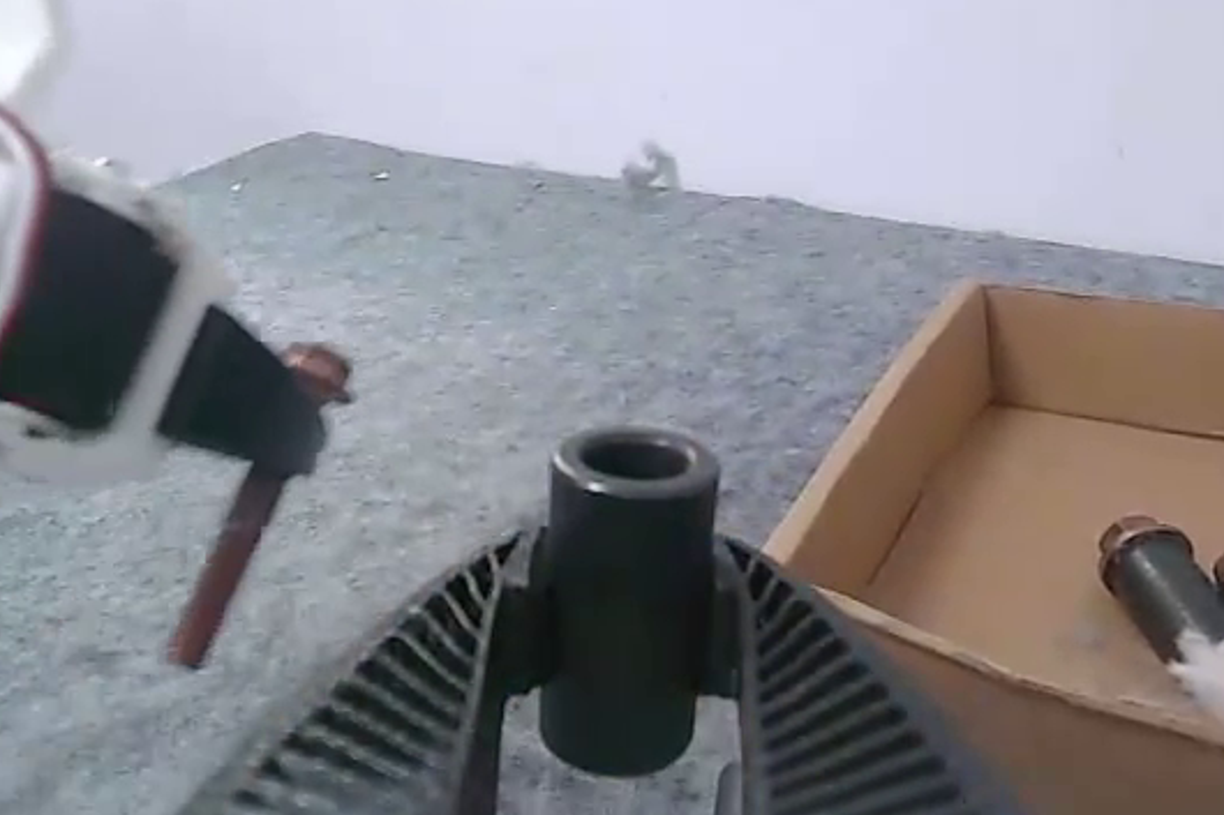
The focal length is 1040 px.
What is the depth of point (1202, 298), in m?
0.382
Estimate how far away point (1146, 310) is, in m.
0.289
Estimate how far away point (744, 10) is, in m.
0.481
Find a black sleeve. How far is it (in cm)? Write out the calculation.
Location: (627, 539)
Edge pixels: (617, 777), (635, 428)
Span in pixels = sqrt((635 - 617)**2 + (777 - 428)**2) = 349 px
Actual span ~ 3.9 cm
Distance = focal length * actual span / span in pixels = 1040 * 3.9 / 349 = 11.6 cm
